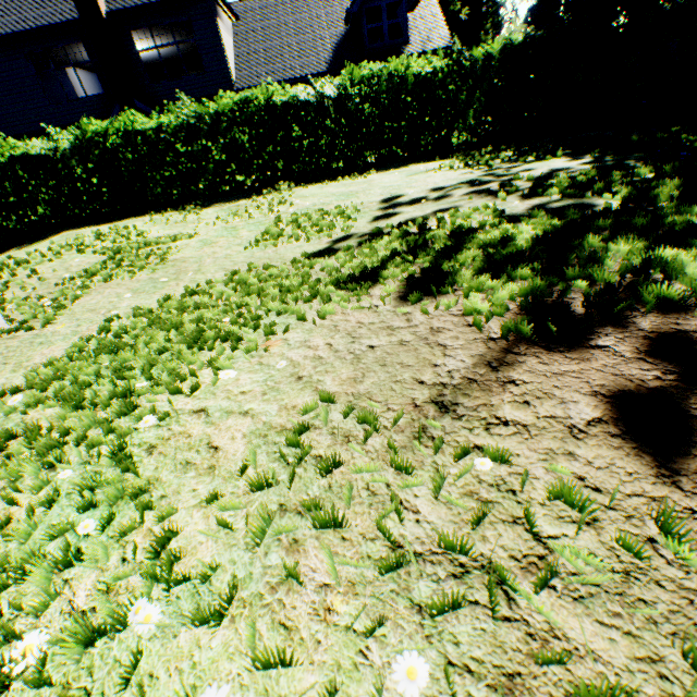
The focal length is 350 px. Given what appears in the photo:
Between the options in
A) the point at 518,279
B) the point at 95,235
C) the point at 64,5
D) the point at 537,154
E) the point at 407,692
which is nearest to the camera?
the point at 407,692

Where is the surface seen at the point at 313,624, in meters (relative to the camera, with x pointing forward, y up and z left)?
(0.90, -0.71, 0.09)

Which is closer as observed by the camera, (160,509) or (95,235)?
(160,509)

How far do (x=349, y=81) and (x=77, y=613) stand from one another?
37.7 ft

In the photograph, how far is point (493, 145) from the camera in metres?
8.99

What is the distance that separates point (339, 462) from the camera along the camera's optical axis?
1270 millimetres

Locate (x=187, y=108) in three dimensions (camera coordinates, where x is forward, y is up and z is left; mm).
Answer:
(9469, 6525, 4365)

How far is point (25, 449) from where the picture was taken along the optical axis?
167 centimetres

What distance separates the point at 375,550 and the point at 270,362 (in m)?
1.34

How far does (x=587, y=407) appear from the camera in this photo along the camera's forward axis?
1401 mm

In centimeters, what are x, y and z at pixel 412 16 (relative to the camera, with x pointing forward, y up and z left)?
(1725, 1641, -315)

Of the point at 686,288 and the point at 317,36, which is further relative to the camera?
the point at 317,36

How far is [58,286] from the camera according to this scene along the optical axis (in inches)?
190

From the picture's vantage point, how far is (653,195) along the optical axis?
2.85 metres

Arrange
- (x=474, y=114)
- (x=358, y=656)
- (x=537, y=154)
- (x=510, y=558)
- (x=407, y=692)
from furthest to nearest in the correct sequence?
(x=474, y=114), (x=537, y=154), (x=510, y=558), (x=358, y=656), (x=407, y=692)

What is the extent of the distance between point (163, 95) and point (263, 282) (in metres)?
19.5

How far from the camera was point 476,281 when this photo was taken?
2.32 metres

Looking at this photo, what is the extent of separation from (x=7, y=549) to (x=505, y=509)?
178 centimetres

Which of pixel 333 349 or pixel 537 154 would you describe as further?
pixel 537 154

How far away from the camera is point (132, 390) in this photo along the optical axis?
207cm

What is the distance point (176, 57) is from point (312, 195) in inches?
942

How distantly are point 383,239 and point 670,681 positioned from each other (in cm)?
350

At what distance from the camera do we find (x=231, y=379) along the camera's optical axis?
2047mm
